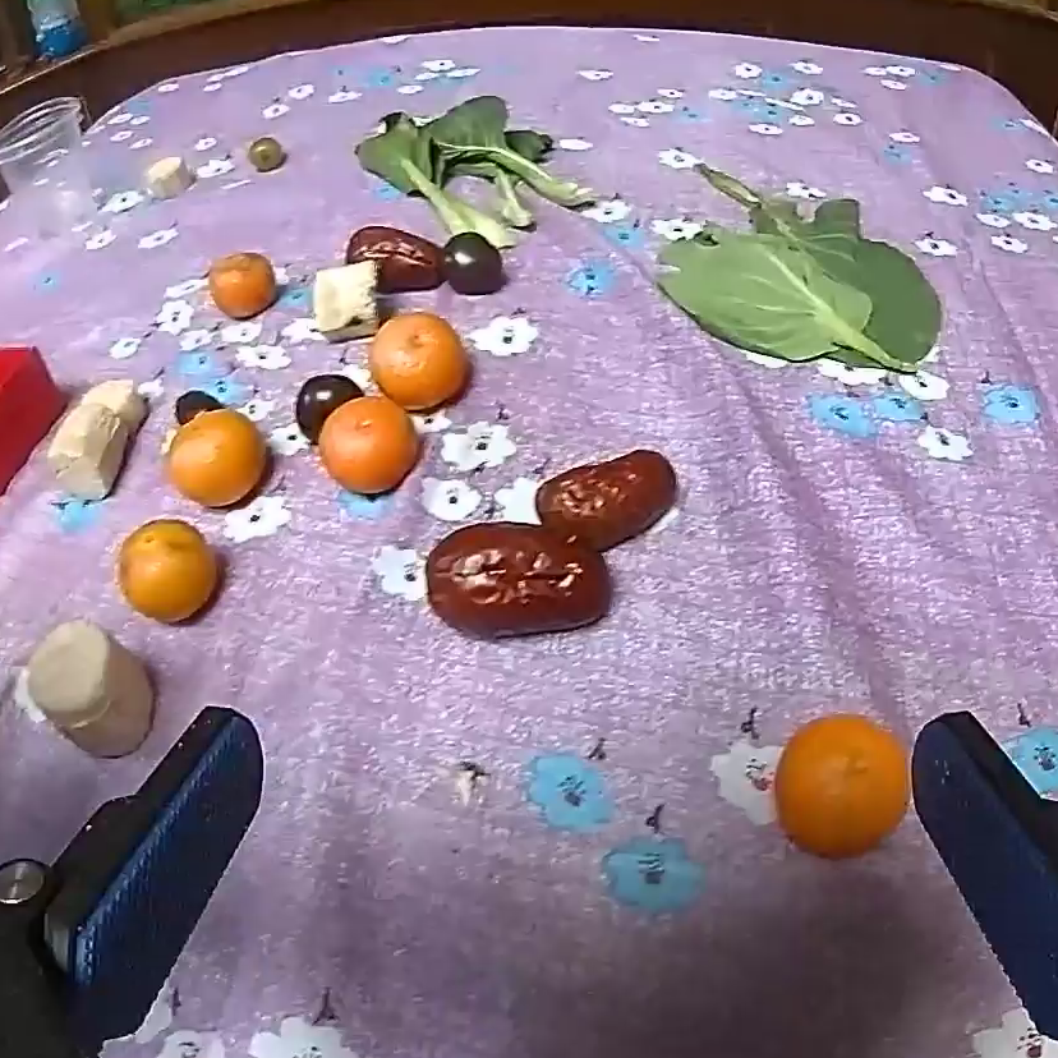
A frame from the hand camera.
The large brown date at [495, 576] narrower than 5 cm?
Yes
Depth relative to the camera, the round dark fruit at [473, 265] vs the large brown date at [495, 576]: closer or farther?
farther
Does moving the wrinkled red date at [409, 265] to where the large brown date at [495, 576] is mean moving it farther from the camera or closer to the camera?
closer
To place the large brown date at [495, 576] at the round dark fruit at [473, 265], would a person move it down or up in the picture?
up
